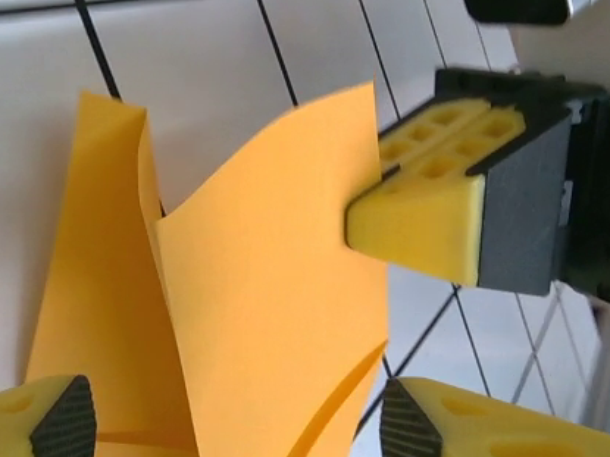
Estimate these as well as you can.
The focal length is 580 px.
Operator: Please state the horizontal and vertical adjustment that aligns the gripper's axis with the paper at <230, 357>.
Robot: left 0.002 meters and down 0.022 meters
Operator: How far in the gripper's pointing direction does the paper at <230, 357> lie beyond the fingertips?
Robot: 0.034 meters
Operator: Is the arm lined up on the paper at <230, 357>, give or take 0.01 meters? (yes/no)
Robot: no
